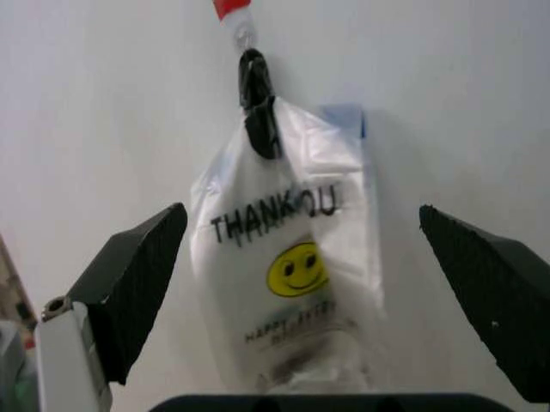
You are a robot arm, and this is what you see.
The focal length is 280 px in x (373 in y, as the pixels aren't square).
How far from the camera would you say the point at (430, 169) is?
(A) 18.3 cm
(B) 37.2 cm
(B)
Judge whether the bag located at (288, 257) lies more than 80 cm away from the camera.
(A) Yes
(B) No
(B)
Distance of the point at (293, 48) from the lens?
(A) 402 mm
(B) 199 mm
(A)
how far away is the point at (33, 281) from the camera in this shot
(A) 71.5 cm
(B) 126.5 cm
(A)
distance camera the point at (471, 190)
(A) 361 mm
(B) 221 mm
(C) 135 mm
(A)
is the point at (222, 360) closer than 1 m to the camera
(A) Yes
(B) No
(A)
